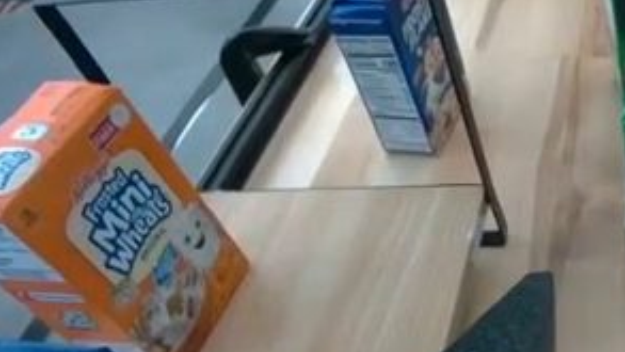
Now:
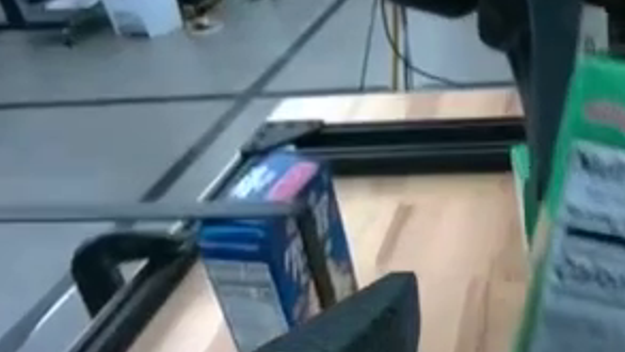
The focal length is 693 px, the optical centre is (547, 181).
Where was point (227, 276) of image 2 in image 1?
[356, 49]
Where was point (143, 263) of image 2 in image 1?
[278, 55]
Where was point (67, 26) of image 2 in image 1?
out of view
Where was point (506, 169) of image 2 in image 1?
out of view
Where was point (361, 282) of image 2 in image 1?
[464, 63]
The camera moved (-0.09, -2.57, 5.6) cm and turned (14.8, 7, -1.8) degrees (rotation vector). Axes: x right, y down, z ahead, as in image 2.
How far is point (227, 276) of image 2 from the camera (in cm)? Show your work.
In image 1: (356, 49)
Lens distortion: small
With the camera's turn undone = (356, 49) rotated by (-14.8, -7, 1.8) degrees = (267, 221)
Disparity in y = 221 - 276 = -55 px
Pixels from centre = 221 - 181 = 40 px
Depth = (focal length * move down - pixels from centre * move ahead) / disparity = (693 * (-2.57) - 40 * 5.6) / (-55) = (-1781.01 - 224) / (-55) = -2005.01 / (-55) = 36.5 cm
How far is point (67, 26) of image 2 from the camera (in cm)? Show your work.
In image 1: out of view, so can't triangulate
Depth ~ 377.8 cm
